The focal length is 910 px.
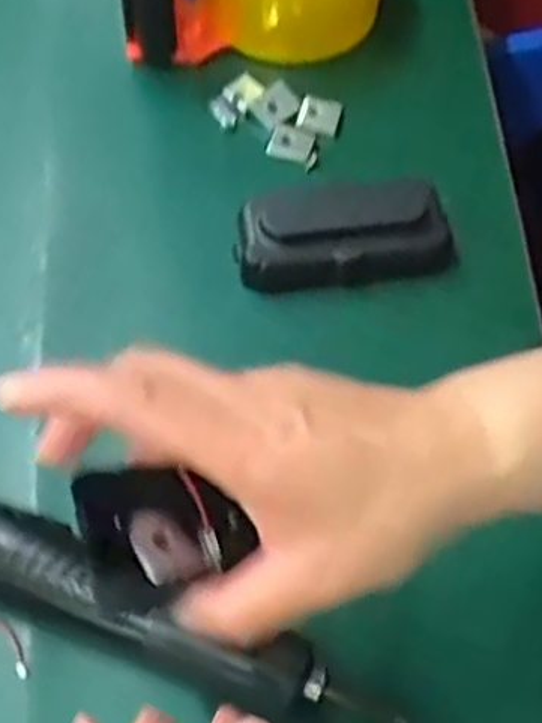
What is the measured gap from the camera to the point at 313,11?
53.2cm

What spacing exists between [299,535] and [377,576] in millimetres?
26

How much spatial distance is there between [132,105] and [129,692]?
13.09 inches

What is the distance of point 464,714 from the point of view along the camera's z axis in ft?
1.141

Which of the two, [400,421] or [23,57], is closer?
[400,421]

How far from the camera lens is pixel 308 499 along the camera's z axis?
0.835 ft

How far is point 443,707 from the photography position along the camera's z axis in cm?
34.9

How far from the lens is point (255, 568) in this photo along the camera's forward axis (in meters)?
0.266

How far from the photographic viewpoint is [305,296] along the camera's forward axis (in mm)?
480

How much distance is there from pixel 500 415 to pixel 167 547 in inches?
4.51

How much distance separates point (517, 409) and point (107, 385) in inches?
5.01

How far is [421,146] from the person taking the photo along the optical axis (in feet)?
1.830

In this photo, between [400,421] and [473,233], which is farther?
[473,233]

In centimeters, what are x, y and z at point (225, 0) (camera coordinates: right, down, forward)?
(-2.4, -19.3, 52.7)

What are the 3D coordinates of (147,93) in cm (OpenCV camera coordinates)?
(-6.9, -14.8, 54.2)

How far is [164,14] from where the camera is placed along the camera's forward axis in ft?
1.707

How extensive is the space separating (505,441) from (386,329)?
0.218 metres

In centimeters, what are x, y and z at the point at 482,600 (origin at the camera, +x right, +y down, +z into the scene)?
(8.3, 9.4, 34.7)

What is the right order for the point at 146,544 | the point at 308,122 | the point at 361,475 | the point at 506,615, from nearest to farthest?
the point at 361,475 < the point at 146,544 < the point at 506,615 < the point at 308,122

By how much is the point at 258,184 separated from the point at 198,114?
5.4 cm

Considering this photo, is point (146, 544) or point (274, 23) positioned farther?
point (274, 23)

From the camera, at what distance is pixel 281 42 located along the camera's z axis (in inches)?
21.59

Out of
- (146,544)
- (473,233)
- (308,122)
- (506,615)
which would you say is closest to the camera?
(146,544)
